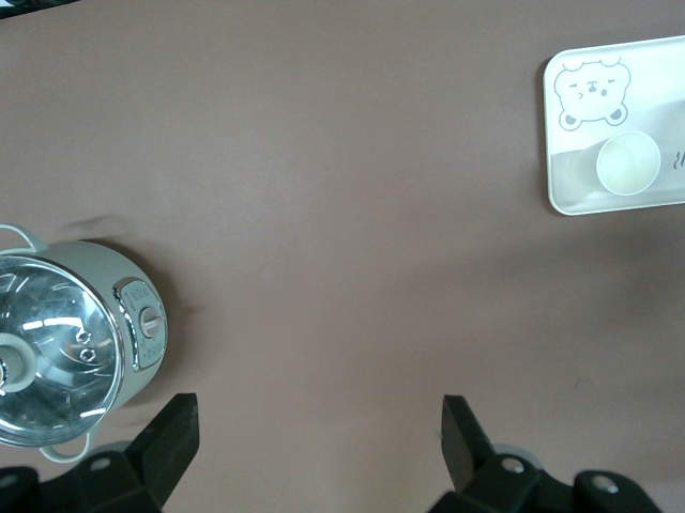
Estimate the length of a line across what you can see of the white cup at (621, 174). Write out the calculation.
True size ~ 7.5 cm
Opposite edges: (606, 139), (630, 195)
Size in pixels = sqrt((630 - 606)**2 + (195 - 139)**2) = 61 px
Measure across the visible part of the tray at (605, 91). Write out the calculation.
True size ~ 22.0 cm
Opposite edges: (613, 45), (620, 208)
Size in pixels = sqrt((620 - 613)**2 + (208 - 45)**2) = 163 px
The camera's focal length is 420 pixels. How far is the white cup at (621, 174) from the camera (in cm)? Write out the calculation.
Depth = focal length * true size / size in pixels = 420 * 7.5 / 61 = 51.6 cm
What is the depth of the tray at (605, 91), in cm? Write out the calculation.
Depth = focal length * true size / size in pixels = 420 * 22.0 / 163 = 56.7 cm
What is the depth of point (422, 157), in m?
0.58
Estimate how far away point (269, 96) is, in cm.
57.6
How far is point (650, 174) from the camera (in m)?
0.50
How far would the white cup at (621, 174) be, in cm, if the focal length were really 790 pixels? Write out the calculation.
Depth = focal length * true size / size in pixels = 790 * 7.5 / 61 = 97.1 cm
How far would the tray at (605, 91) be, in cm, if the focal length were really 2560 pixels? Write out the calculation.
Depth = focal length * true size / size in pixels = 2560 * 22.0 / 163 = 345.5 cm
